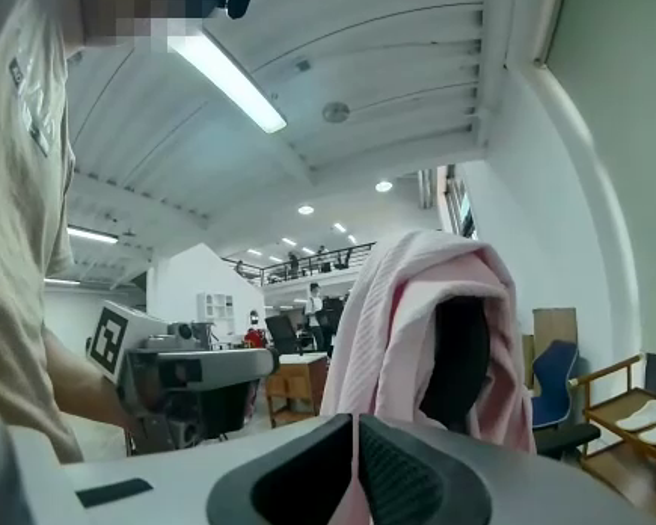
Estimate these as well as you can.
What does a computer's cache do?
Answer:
Stores data for quick access
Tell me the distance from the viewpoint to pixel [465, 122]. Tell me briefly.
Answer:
About 6.5 feet from the camera.
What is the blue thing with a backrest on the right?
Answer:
It is a blue chair.
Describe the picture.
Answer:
A gripper's dark jaws point toward a pink cloth draped over a dark object in a white-walled workspace, with a person holding a device with a square black-and-white marker on the left.
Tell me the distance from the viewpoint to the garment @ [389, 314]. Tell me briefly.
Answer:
It's roughly 0.5 feet from the lens.
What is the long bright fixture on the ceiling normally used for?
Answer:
It is used to light the room.
